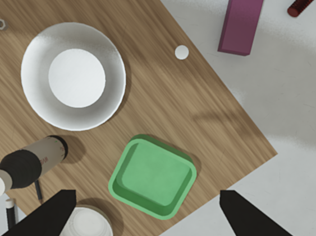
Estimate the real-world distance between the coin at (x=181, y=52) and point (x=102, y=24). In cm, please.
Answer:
Roughly 13.8 centimeters in a straight line.
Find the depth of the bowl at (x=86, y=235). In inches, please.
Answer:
Close to 16.9 inches.
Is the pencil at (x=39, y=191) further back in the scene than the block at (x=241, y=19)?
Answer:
Yes.
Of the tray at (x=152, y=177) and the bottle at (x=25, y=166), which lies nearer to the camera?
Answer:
The closer one is the bottle.
